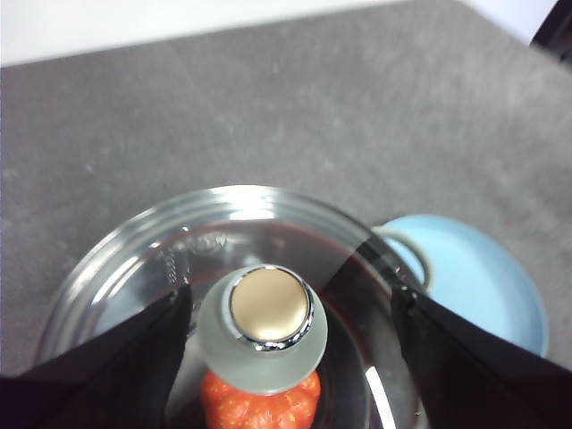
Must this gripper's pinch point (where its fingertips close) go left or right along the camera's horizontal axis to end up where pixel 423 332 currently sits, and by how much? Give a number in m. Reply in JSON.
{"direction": "right", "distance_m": 0.034}

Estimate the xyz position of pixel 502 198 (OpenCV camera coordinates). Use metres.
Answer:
(0.287, -0.022, 0.558)

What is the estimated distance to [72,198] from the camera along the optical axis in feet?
1.458

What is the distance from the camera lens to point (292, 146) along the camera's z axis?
55.1 cm

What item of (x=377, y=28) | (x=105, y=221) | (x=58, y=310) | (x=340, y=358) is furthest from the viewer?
(x=377, y=28)

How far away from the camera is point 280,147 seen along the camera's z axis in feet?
1.790

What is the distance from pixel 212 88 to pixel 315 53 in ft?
0.690

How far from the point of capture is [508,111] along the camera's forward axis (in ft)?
2.252

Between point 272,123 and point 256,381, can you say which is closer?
point 256,381

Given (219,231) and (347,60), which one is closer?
(219,231)

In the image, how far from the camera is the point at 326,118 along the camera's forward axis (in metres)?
0.599

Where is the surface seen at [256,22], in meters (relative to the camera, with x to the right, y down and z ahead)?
(-0.064, -0.343, 0.727)

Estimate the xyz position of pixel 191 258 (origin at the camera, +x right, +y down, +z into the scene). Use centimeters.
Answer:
(-7.7, 3.3, 31.1)

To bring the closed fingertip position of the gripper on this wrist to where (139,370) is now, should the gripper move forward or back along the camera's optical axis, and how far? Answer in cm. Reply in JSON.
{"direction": "back", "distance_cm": 2.8}

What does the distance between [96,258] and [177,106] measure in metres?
0.347

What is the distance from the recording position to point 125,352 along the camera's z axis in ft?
0.293

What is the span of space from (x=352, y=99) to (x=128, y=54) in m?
0.346

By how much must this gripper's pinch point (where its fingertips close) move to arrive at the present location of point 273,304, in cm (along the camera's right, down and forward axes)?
(-1.0, 1.5, 8.0)

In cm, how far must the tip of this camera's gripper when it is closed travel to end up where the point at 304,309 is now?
8.4

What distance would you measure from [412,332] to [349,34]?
29.25 inches

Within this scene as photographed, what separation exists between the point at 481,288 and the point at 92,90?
55.2 centimetres

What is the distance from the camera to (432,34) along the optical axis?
0.807 metres

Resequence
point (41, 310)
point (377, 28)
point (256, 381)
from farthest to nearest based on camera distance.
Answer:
point (377, 28) > point (41, 310) > point (256, 381)

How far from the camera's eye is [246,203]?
1.034 feet

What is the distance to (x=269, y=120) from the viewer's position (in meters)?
0.575

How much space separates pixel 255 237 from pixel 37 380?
25.2 centimetres

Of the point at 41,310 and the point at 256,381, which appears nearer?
the point at 256,381
